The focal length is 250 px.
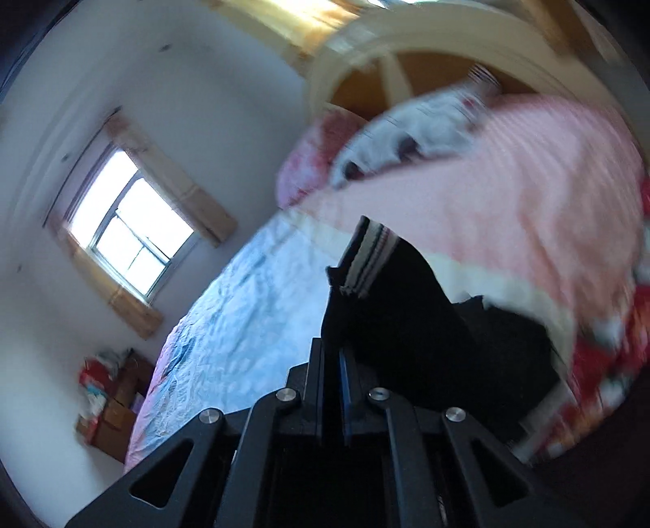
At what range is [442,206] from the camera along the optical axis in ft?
1.03

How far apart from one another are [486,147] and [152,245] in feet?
8.57

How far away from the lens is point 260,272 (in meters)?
0.83

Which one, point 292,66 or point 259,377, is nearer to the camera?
point 259,377

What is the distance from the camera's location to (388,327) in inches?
4.57

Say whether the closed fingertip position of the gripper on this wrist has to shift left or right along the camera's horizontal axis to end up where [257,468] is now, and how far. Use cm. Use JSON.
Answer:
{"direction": "left", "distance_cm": 1.8}

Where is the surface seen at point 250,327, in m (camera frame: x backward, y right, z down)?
(-0.587, -0.186, 0.112)

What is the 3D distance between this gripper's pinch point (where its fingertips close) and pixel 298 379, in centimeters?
4.0

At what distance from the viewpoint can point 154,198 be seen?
191.3 centimetres

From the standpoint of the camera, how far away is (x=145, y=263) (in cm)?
204.8

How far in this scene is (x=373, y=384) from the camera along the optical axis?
0.280 feet

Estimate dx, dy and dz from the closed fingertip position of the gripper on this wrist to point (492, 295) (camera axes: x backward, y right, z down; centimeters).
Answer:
(-2.9, 12.3, -2.6)

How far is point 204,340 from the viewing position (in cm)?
78.7

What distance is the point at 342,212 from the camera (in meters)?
0.67

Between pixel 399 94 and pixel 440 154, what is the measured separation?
0.53 m

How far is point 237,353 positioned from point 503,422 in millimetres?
544

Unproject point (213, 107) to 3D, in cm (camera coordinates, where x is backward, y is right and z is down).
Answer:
(-175.4, -105.8, -162.2)

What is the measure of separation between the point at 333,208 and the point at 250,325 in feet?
1.35

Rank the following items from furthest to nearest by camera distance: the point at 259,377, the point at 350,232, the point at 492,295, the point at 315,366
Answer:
the point at 350,232, the point at 259,377, the point at 492,295, the point at 315,366

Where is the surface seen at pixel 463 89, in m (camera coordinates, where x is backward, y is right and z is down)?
(-0.411, 0.337, -0.474)

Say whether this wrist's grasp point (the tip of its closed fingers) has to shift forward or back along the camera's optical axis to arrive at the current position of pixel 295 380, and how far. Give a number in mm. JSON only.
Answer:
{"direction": "back", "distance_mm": 39}

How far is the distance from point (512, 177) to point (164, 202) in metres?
2.57

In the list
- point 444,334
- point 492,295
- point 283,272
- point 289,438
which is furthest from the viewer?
point 283,272

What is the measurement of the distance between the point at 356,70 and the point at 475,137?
705 millimetres

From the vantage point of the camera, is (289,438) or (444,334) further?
(444,334)

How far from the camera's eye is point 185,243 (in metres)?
2.09

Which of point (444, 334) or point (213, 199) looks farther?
point (213, 199)
